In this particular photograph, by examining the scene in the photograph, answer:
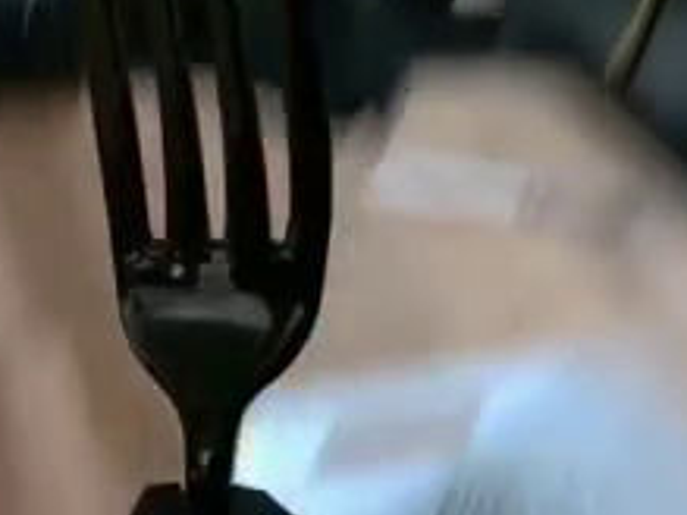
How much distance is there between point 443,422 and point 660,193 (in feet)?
1.041

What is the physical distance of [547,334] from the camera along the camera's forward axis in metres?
0.488

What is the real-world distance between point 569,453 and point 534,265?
0.192 m

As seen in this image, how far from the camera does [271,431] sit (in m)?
0.298

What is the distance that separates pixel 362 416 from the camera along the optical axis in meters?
0.314

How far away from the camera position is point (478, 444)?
1.136 ft

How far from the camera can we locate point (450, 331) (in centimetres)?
47.6

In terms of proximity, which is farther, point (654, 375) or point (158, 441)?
point (654, 375)

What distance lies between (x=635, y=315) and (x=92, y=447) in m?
0.271

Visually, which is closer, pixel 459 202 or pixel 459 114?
pixel 459 202

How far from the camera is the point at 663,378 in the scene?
480 mm

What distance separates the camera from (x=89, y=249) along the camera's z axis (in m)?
0.472

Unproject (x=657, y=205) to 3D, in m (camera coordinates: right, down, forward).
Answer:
(0.163, -0.026, 0.600)

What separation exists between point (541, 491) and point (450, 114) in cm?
33.5

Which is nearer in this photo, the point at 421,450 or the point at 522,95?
the point at 421,450

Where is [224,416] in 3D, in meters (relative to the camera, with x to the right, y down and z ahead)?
(-0.012, 0.016, 0.105)

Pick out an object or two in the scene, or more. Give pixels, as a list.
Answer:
- backlit fork (196, 136)

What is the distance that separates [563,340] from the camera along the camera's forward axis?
488mm
